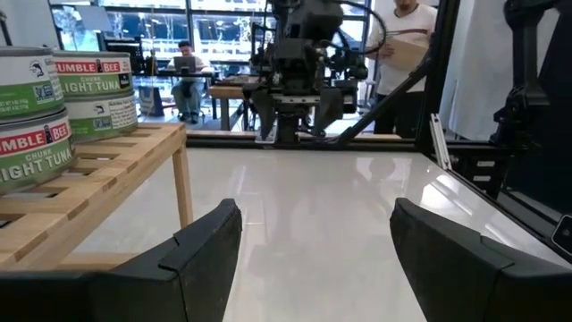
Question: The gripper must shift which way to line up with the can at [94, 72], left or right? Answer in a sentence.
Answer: The answer is left.

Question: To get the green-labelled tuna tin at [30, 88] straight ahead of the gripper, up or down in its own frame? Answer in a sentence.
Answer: To aim directly at the green-labelled tuna tin at [30, 88], the end effector must shift, in its own frame, up.

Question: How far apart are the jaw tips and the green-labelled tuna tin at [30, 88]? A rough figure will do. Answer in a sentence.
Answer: The fingertips are 171 millimetres from the green-labelled tuna tin at [30, 88].

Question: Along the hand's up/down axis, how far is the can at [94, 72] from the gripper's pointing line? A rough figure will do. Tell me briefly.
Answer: 46 millimetres up in the tool frame.

